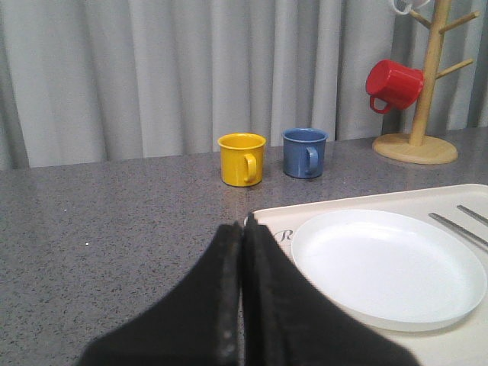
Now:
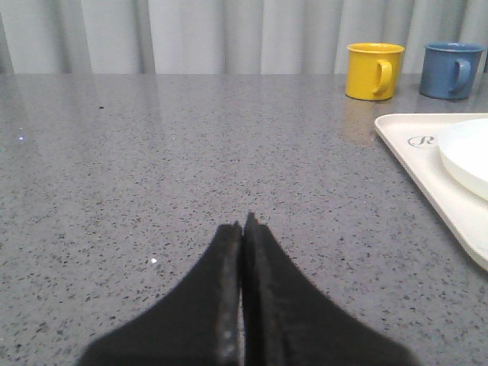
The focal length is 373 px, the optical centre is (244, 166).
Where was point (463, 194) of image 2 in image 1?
hidden
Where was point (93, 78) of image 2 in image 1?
out of view
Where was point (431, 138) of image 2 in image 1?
[291, 232]
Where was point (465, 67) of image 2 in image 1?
[313, 155]
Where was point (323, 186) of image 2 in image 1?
hidden
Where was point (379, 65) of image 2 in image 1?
[245, 159]
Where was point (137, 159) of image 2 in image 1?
[14, 307]
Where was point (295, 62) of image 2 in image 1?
[176, 145]
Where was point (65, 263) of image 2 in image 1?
out of view
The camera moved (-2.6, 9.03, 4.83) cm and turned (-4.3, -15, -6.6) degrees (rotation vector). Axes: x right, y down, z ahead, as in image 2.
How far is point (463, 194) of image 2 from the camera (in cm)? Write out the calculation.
Match in image 1: hidden, so can't triangulate
Depth by eye ≈ 29.1 cm
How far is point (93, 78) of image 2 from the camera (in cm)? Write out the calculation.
Match in image 1: out of view, so can't triangulate
Depth by eye ≈ 68.4 cm
